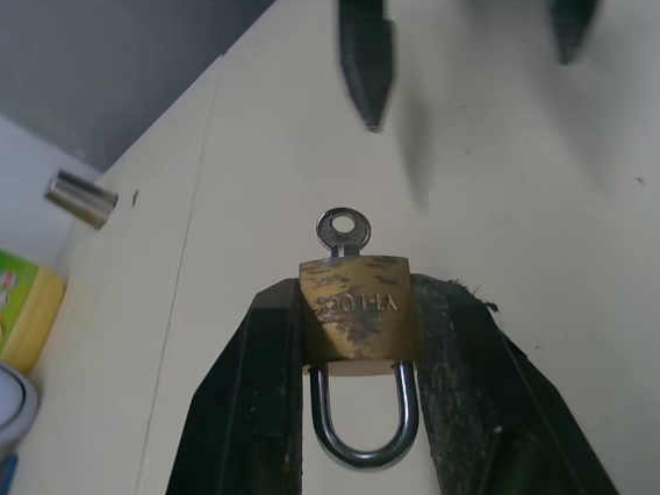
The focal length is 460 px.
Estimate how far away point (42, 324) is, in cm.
56.0
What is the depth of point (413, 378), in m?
0.088
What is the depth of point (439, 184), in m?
0.207
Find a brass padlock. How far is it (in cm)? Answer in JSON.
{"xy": [361, 325], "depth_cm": 8.7}
